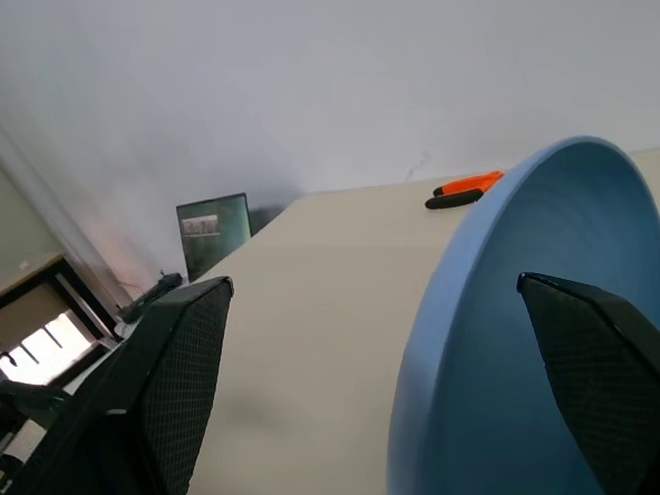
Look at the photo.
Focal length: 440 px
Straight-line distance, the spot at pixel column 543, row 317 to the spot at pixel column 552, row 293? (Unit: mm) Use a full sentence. distance from the spot at pixel column 543, row 317 to the spot at pixel column 552, row 293 is roughly 7 mm
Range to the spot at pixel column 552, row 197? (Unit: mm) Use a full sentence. The spot at pixel column 552, row 197 appears at a camera distance of 158 mm.
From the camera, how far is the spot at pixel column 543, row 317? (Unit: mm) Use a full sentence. The camera sees the spot at pixel column 543, row 317 at a depth of 96 mm.
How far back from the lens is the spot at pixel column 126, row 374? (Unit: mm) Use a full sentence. The spot at pixel column 126, row 374 is at a depth of 64 mm.
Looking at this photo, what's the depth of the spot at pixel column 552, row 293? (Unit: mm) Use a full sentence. From the lens, the spot at pixel column 552, row 293 is about 92 mm away.
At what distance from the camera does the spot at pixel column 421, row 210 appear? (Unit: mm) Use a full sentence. From the viewpoint of this photo, the spot at pixel column 421, row 210 is 596 mm away.
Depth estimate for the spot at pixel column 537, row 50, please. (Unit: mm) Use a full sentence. Seen from the camera, the spot at pixel column 537, row 50 lies at a depth of 498 mm.
